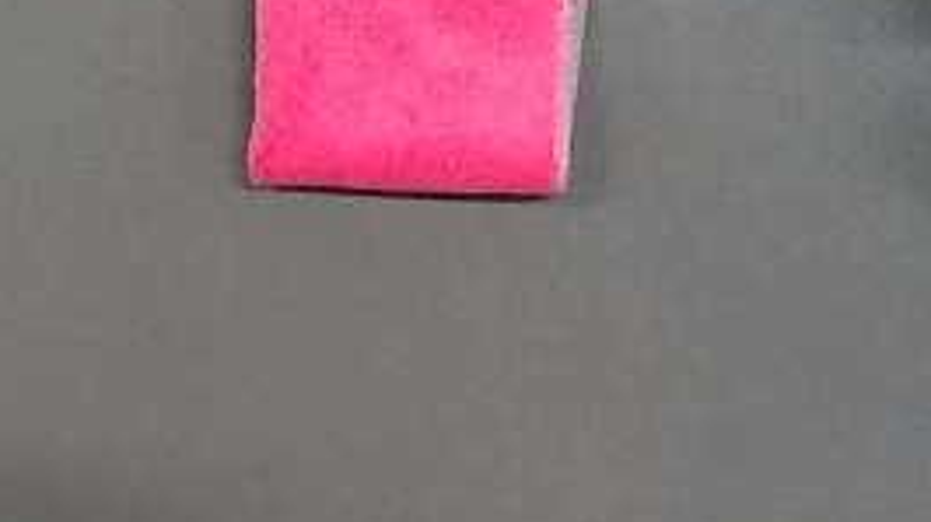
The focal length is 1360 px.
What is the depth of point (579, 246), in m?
0.527
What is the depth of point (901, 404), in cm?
52.7
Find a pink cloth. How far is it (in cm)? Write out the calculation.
Location: (421, 8)
Edge pixels: (257, 23), (579, 33)
Size in the image = sqrt((579 - 257)^2 + (33 - 23)^2) = 322 px
Physical size: about 11.9 cm
Depth = focal length * physical size / size in the image = 1360 * 11.9 / 322 = 50.3 cm
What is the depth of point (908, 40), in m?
0.501
